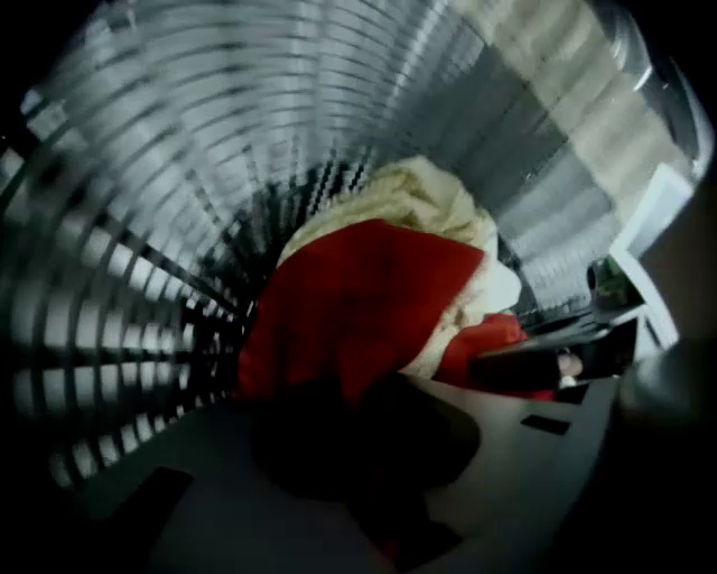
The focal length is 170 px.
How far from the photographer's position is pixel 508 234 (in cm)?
18.5

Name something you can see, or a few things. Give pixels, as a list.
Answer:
- red garment (360,302)

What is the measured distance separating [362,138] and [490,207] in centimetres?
18.1

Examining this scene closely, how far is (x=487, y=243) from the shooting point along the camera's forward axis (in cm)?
15.9

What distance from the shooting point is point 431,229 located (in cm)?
15.1

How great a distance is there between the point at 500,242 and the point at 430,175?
14.6 centimetres

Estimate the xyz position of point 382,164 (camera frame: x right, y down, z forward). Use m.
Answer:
(0.022, -0.120, 0.140)

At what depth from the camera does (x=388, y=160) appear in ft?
0.454

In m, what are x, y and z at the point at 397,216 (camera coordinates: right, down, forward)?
(0.032, -0.064, 0.140)

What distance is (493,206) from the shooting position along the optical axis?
0.174m

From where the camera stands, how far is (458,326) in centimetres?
15.2

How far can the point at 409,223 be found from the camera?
145 mm

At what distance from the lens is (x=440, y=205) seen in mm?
149
